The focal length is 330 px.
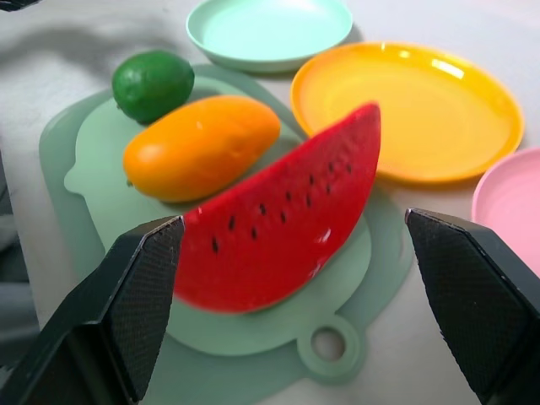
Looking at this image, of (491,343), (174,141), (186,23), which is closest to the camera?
(491,343)

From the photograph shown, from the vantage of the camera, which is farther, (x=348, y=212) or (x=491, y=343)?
(x=348, y=212)

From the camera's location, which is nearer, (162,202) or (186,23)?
(162,202)

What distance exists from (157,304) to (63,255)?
0.16 m

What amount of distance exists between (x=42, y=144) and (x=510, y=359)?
1.050ft

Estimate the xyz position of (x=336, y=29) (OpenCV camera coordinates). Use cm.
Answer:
(8.2, -19.9, 38.0)

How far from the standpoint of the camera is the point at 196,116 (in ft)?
0.69

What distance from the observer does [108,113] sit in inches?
11.32

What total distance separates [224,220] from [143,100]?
17.3 centimetres

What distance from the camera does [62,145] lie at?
0.27 meters

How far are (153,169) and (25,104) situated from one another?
0.21 m

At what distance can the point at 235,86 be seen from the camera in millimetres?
306

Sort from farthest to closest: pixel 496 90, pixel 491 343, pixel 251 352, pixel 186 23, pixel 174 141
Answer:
1. pixel 186 23
2. pixel 496 90
3. pixel 174 141
4. pixel 251 352
5. pixel 491 343

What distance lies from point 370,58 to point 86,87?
0.28 meters

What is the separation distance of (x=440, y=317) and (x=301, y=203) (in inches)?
3.46

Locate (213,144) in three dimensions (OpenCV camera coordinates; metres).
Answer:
(-0.032, -0.036, 0.207)

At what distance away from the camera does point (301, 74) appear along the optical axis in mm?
303

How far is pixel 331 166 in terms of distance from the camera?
16.6 cm

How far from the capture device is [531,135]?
0.850 ft

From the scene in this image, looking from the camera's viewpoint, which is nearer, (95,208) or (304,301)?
(304,301)

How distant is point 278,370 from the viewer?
157mm

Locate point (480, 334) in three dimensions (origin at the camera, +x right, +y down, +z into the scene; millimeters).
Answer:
(45, 28, 68)

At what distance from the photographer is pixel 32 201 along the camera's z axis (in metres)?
0.23
